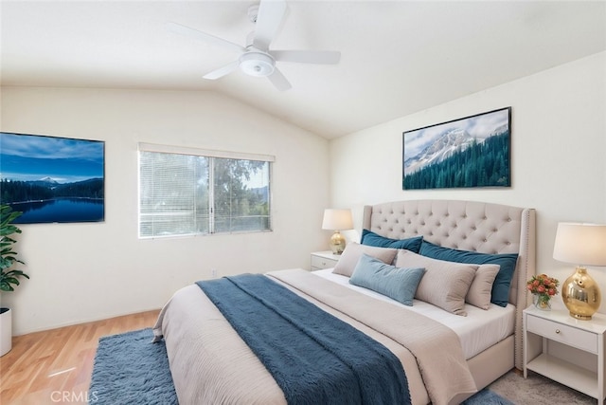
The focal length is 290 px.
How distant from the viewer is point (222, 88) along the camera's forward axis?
3719 mm

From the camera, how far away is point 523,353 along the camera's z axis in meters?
2.17

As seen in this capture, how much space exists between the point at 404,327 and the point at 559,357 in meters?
1.53

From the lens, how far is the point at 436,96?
292 centimetres

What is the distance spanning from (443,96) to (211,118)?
2.81 metres

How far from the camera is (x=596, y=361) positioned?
6.79 ft

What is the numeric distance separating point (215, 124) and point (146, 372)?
2881 millimetres

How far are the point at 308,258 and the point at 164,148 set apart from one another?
260cm

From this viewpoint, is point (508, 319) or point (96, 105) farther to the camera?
point (96, 105)

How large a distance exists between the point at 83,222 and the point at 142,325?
4.25ft

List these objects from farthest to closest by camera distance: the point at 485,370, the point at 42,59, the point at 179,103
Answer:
the point at 179,103 → the point at 42,59 → the point at 485,370

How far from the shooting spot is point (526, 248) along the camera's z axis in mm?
2275

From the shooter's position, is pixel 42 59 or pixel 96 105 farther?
pixel 96 105

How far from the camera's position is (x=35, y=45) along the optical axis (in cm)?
217

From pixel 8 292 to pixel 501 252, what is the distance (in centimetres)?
466

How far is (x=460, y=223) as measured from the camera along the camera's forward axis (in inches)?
109

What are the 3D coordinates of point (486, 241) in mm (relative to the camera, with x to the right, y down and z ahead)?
(1636, 347, 2555)

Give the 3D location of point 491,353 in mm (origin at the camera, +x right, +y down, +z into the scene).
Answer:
(1331, 1061, 2016)

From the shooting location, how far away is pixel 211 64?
293cm

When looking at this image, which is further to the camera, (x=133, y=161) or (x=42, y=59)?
(x=133, y=161)

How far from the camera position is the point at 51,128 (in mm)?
2963

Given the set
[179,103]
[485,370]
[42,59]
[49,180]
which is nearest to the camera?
[485,370]

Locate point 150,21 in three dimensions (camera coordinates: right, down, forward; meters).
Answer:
(-1.11, -1.32, 2.08)
